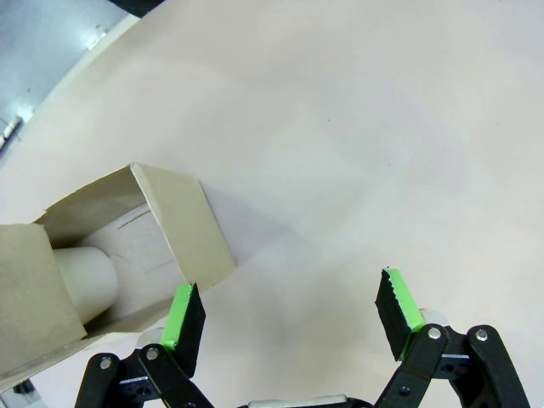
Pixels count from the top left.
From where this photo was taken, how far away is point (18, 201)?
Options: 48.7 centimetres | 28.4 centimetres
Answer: 28.4 centimetres
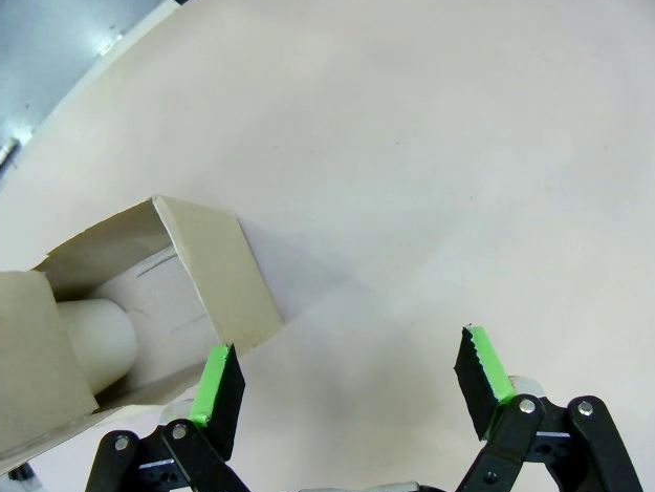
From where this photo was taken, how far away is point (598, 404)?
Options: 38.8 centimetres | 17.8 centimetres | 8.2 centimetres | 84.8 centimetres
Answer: 8.2 centimetres
